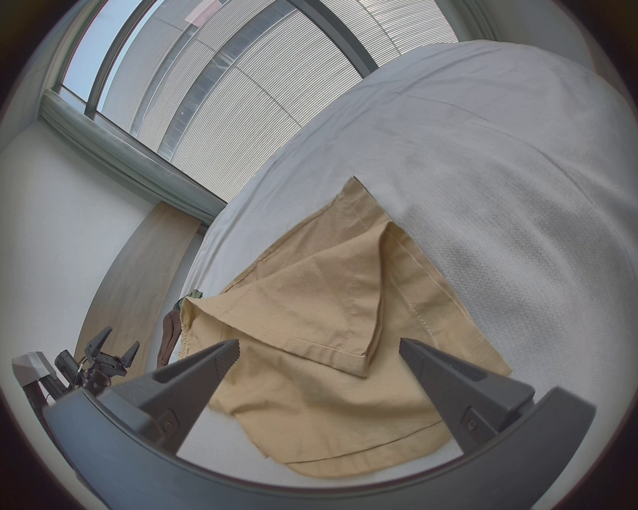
### Estimate the camera's range to the spot at [349, 157]. I need it in inches. Digits only.
10.5

### dist the spot at [250, 239] to the spot at [417, 204] in inches? Digits only.
14.2

### Figure out whether the spot at [417, 204] or the spot at [328, 226] is nearer the camera.
spot at [417, 204]

### Which is nearer to the camera, would you say: the spot at [215, 206] or the spot at [250, 239]?
spot at [250, 239]

